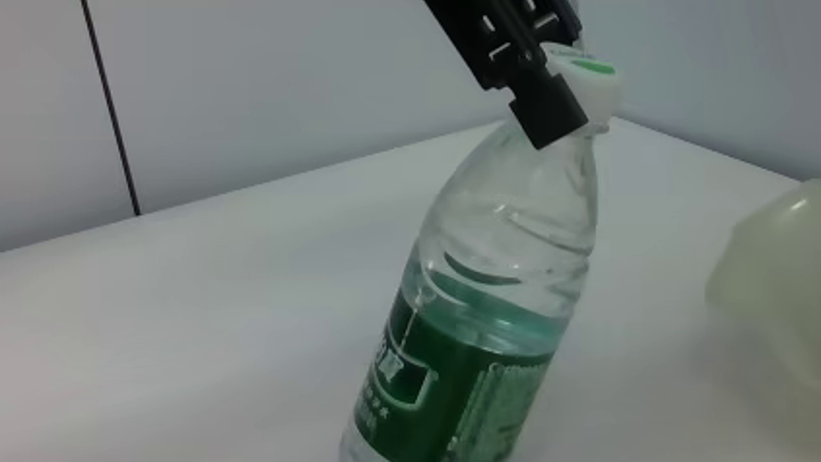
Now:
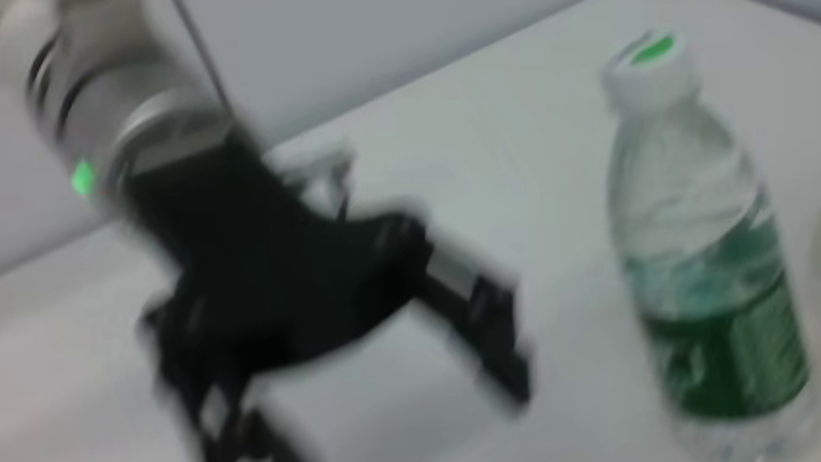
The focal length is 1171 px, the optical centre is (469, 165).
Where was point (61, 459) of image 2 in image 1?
out of view
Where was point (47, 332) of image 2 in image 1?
out of view
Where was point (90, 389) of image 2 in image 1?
out of view
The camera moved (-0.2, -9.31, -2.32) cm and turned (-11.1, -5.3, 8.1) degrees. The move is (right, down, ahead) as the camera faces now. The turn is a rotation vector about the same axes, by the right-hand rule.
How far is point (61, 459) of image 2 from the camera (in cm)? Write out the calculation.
Same point in image 1: out of view, so can't triangulate
Depth by eye: about 61.5 cm
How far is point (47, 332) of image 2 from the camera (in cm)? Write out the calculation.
Same point in image 1: out of view, so can't triangulate
Depth by eye: about 73.7 cm
